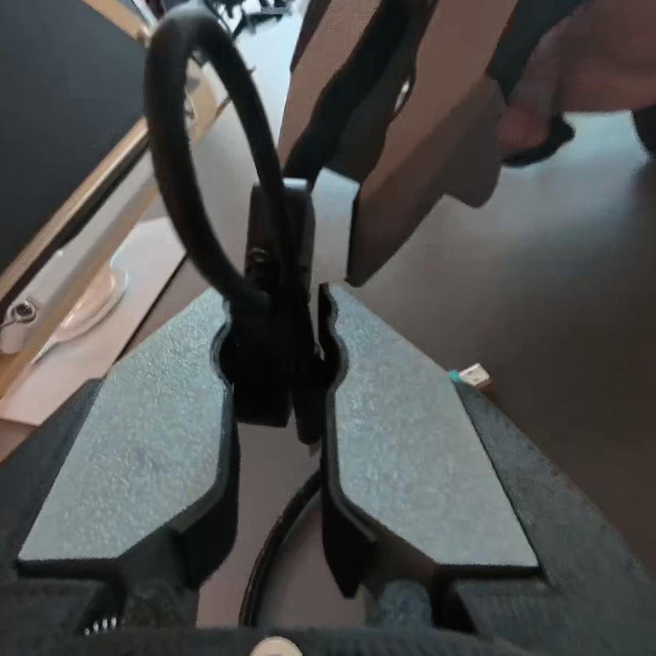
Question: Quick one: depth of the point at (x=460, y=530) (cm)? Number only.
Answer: 6.9

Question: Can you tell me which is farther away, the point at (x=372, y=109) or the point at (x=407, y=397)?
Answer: point at (x=372, y=109)

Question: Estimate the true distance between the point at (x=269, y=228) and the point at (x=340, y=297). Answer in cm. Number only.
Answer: 2.5

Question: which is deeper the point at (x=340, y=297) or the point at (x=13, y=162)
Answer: point at (x=13, y=162)

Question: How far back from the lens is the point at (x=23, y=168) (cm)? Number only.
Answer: 27.0

